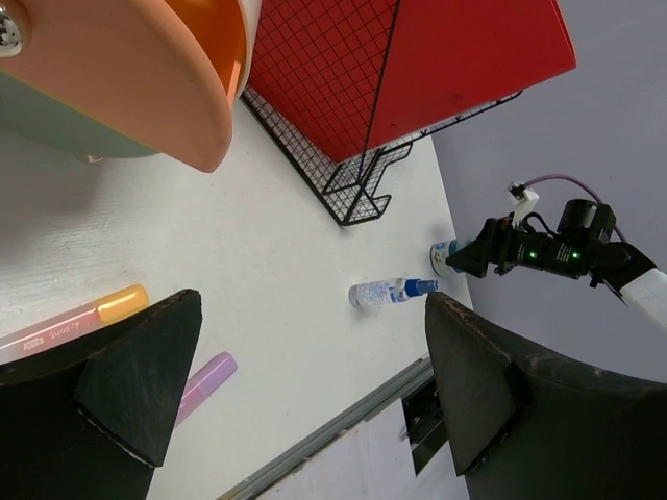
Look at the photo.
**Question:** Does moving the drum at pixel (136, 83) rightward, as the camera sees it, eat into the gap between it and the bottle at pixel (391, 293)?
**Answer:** yes

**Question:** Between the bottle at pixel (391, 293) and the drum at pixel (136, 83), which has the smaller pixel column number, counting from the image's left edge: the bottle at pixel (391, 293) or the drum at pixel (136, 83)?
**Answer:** the drum

